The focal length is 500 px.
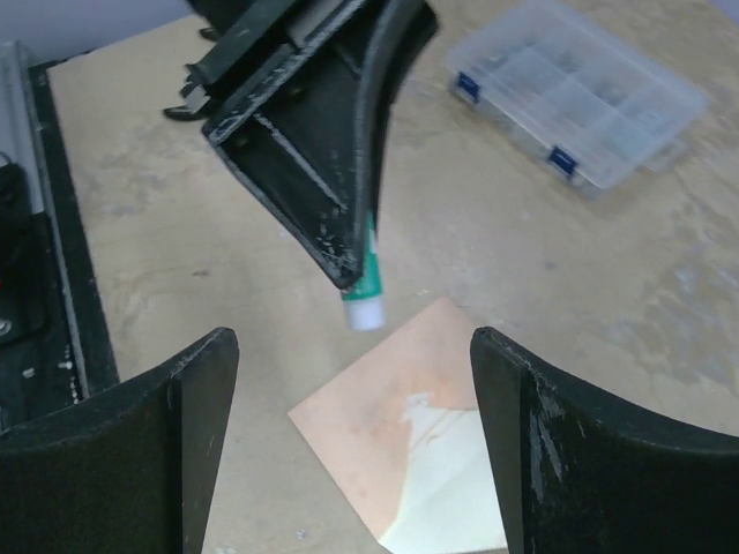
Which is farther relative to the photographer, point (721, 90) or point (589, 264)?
point (721, 90)

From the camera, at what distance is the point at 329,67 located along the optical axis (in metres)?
0.195

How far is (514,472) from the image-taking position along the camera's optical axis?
0.111 meters

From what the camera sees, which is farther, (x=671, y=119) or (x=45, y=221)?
(x=45, y=221)

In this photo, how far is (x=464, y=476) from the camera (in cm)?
36.1

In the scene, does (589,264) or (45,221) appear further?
(45,221)

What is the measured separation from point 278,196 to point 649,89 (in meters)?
0.399

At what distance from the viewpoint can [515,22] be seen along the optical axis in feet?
1.648

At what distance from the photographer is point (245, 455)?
1.246 ft

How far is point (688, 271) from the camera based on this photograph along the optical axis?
42.0cm

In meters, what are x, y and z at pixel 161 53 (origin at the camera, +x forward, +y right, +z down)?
(0.578, -0.243, -0.260)

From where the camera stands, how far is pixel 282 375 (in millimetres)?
405

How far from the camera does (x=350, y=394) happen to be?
0.391 metres

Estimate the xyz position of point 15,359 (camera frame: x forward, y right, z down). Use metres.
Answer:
(0.420, -0.304, 0.071)

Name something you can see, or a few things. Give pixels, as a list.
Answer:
- clear plastic compartment box [577,87]

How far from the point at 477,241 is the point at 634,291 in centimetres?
13.4

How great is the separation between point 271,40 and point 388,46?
0.143 feet

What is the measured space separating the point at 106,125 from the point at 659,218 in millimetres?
560
